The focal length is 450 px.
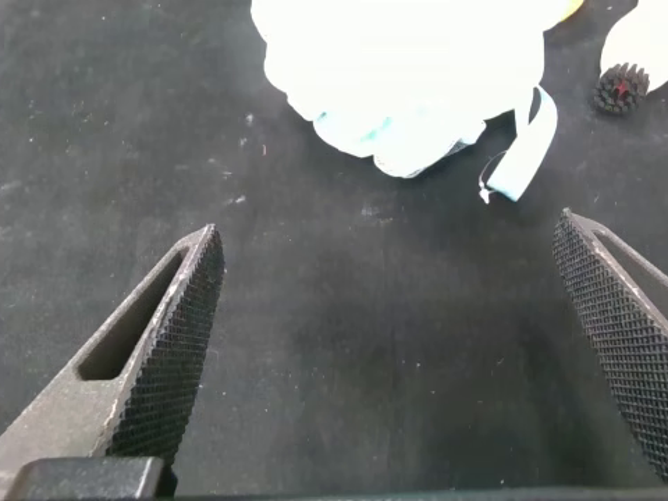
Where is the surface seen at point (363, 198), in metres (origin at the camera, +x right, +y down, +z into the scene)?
(0.016, -0.027, 0.235)

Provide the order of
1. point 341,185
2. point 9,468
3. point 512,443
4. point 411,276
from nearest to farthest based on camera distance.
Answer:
1. point 9,468
2. point 512,443
3. point 411,276
4. point 341,185

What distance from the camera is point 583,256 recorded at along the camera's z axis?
0.105m

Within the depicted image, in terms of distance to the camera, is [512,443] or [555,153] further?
[555,153]

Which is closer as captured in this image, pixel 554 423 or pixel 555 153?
pixel 554 423

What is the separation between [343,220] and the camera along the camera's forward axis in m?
0.231

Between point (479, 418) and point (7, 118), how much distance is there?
311 mm

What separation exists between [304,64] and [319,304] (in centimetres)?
10.7

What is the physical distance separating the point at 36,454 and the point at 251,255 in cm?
16.2

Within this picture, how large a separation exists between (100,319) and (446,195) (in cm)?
18.1

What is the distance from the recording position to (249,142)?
0.842ft

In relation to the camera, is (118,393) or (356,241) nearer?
(118,393)

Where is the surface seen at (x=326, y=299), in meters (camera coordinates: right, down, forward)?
(-0.003, 0.023, 0.213)

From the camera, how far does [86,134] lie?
0.874 ft

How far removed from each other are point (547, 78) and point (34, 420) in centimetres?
29.3

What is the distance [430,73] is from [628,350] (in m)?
0.136

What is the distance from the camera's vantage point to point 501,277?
21.2 centimetres

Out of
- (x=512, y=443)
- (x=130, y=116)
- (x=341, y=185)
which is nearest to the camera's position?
(x=512, y=443)

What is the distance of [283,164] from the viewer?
24.8cm

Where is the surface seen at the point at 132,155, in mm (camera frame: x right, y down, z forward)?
(-113, -54, 258)

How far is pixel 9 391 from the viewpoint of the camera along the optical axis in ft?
0.676

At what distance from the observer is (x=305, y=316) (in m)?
0.210

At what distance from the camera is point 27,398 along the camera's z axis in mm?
205
